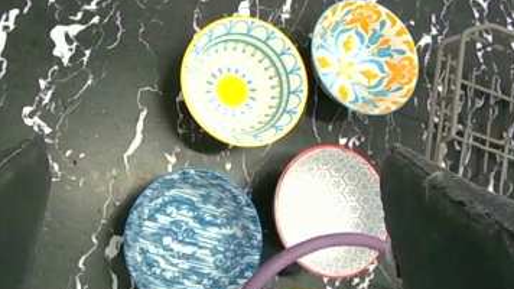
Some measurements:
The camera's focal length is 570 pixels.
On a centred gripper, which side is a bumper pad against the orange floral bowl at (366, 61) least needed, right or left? left
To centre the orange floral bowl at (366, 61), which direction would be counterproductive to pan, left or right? left
